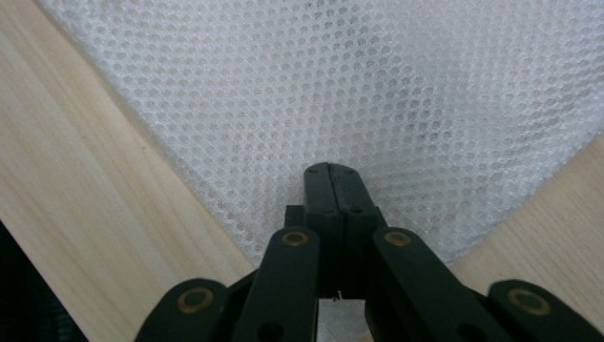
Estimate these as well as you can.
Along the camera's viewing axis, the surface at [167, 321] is five centimetres out.
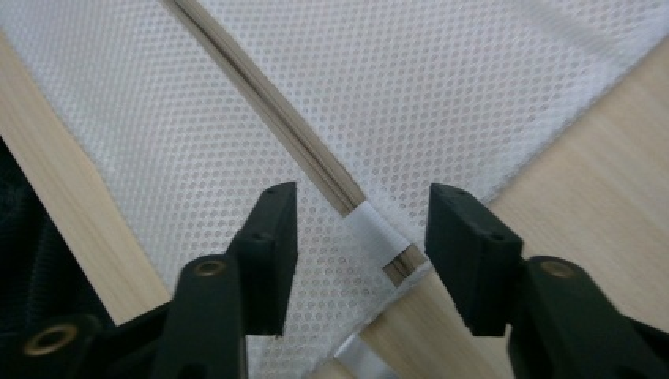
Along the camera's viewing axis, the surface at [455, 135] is fourteen centimetres out.
